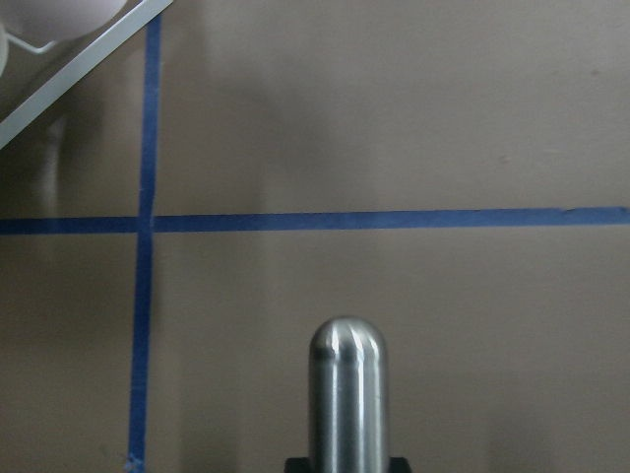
is the surface at (482, 238) further away than 410 millimetres from cam
No

I'd like the distance from the camera to the surface at (500, 167). A rough figure will do. Spell it out.
Two hundred fifty millimetres

camera to the surface at (376, 252) distance pls
A rough figure will do. Spell it out.
Two hundred fifty-one millimetres

